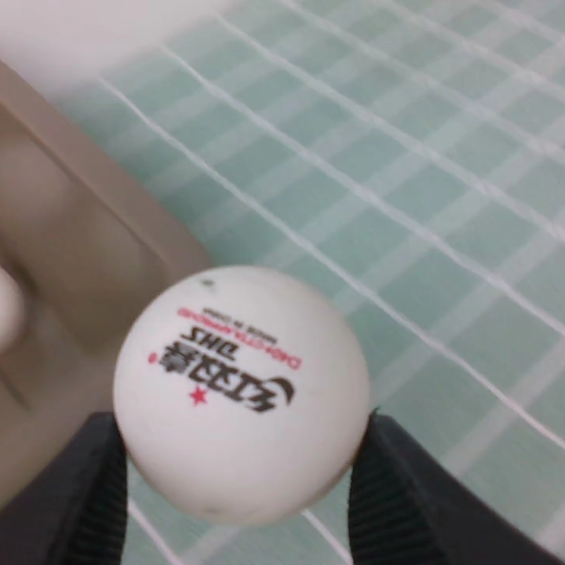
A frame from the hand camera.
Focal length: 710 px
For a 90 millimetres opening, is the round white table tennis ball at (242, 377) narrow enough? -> yes
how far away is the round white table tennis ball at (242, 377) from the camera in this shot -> It's roughly 96 millimetres from the lens.
